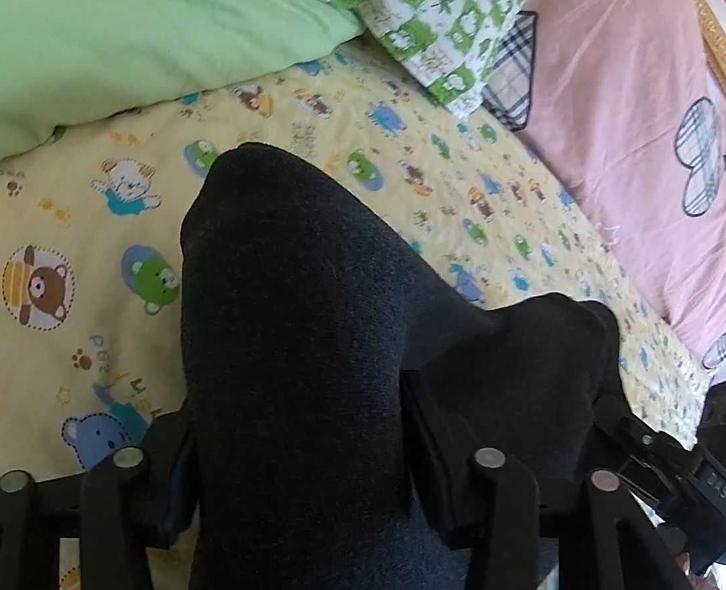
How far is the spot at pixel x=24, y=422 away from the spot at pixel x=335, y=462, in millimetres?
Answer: 99mm.
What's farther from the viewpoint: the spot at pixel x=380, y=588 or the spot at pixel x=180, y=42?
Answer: The spot at pixel x=180, y=42.
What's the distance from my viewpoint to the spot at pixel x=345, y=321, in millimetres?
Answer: 100mm.
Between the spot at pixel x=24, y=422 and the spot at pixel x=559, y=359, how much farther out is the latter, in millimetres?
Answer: 99mm.
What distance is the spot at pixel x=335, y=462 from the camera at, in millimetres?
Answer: 83mm.
